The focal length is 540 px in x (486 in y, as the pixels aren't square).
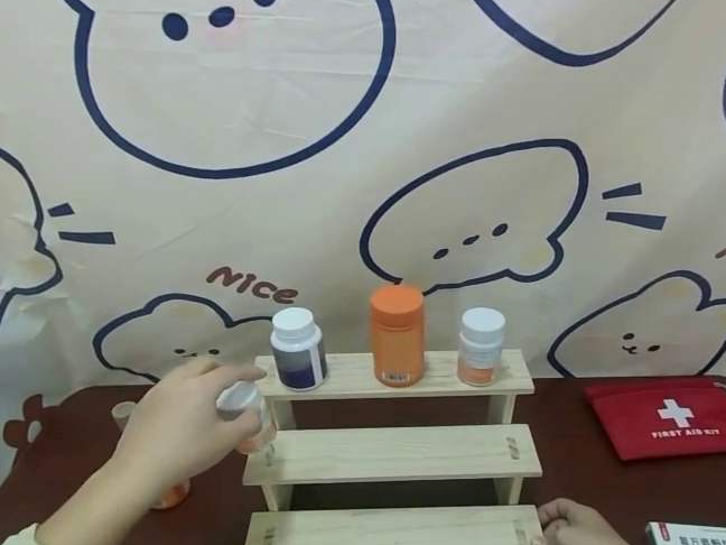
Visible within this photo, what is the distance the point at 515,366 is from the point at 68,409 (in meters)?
0.639

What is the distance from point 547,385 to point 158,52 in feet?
2.247

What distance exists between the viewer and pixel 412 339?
0.510m

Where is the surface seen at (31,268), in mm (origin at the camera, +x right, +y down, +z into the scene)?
(-387, -4, 649)

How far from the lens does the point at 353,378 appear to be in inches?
21.97

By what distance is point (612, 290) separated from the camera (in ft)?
2.163

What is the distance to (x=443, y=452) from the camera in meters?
0.522

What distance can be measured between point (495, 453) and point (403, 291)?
20.6 centimetres

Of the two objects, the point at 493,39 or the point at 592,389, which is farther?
the point at 592,389

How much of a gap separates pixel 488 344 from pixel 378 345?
0.350 ft

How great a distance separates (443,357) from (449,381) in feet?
0.157

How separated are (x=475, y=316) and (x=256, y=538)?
1.064 ft

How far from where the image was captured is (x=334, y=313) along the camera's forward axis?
26.53 inches

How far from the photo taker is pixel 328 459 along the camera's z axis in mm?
516

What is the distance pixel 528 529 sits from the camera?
50.4cm

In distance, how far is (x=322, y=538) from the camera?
50.5 cm

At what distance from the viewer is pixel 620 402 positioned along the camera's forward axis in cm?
68.5

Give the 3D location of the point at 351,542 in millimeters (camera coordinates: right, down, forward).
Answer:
(-11, 292, 502)

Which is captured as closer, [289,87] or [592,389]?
[289,87]

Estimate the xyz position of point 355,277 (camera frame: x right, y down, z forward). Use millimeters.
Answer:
(-8, 7, 635)
